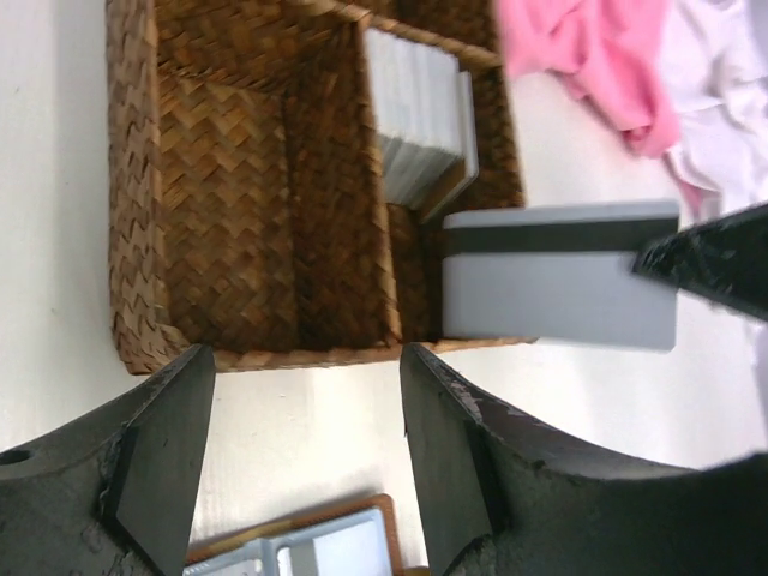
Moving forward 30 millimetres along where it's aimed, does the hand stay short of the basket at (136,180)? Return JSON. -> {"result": true}
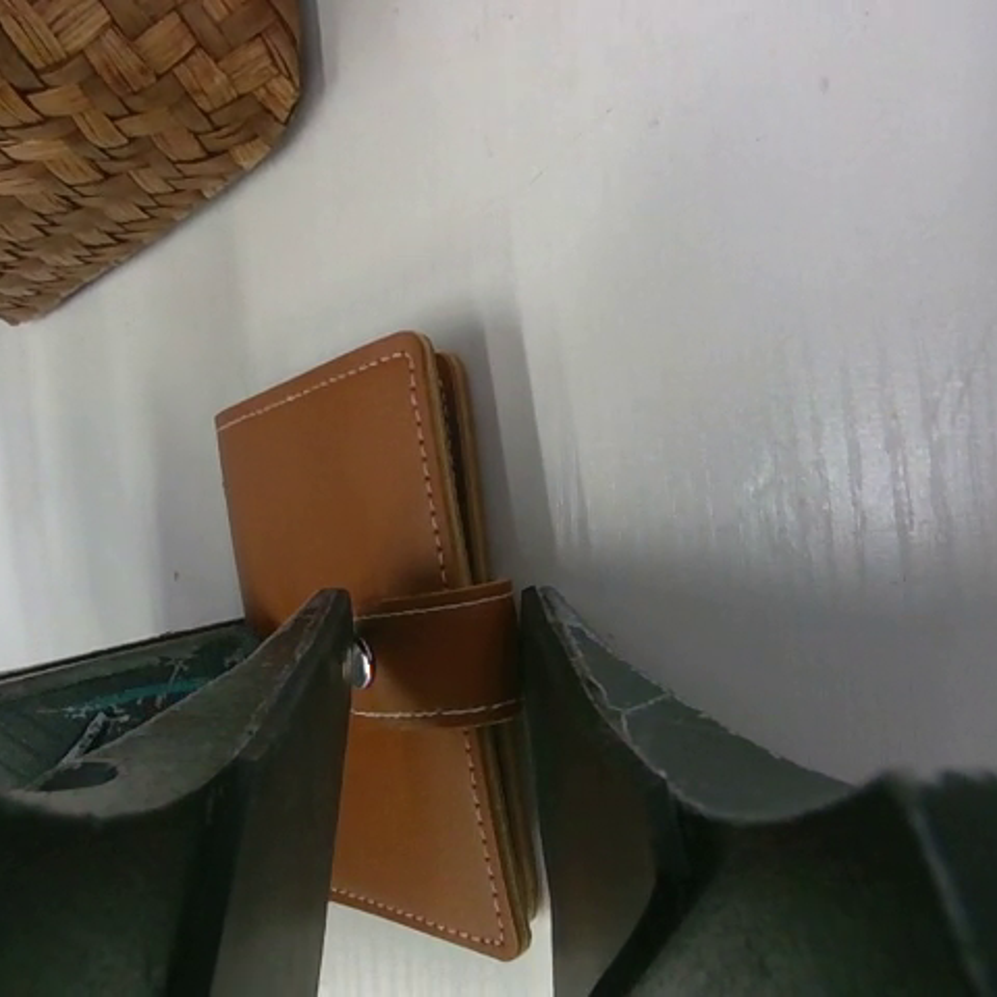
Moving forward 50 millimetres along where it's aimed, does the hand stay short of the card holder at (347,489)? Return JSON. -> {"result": false}
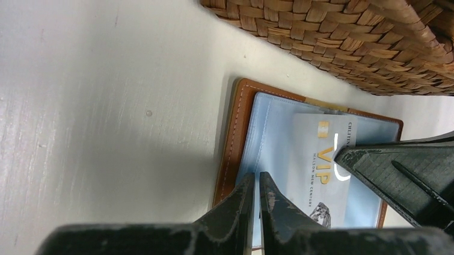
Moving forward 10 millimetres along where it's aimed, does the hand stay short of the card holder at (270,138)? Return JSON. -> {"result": true}
